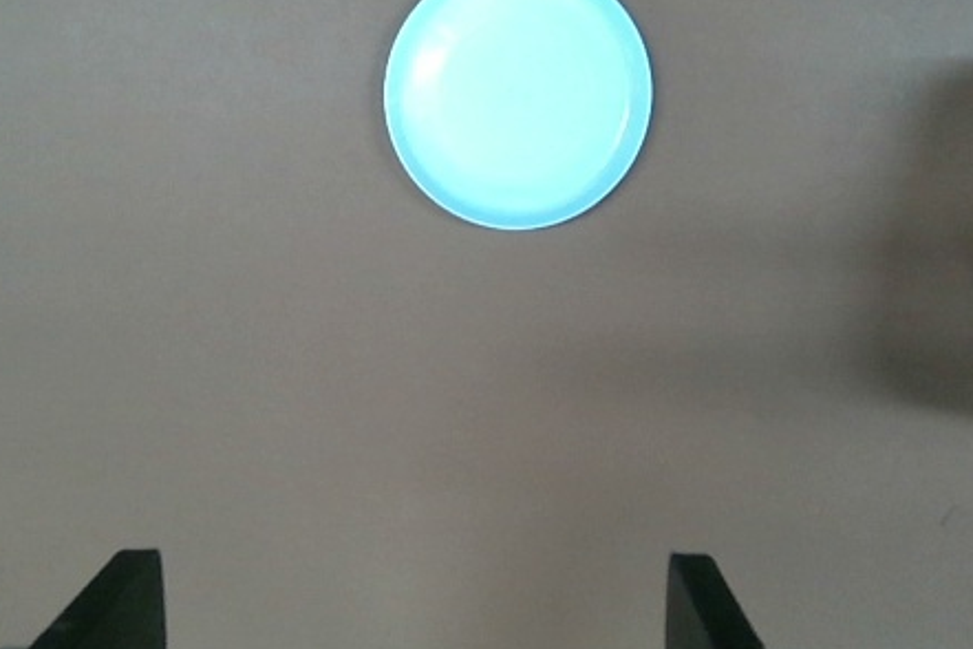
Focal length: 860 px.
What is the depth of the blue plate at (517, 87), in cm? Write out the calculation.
Real size ≈ 18.7 cm
Opposite edges: (385, 93), (651, 93)
Size in the image = 651 - 385 = 266 px
Distance = focal length * real size / size in the image = 860 * 18.7 / 266 = 60.5 cm
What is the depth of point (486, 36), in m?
0.598
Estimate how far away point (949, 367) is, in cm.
63.1
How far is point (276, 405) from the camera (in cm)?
66.0
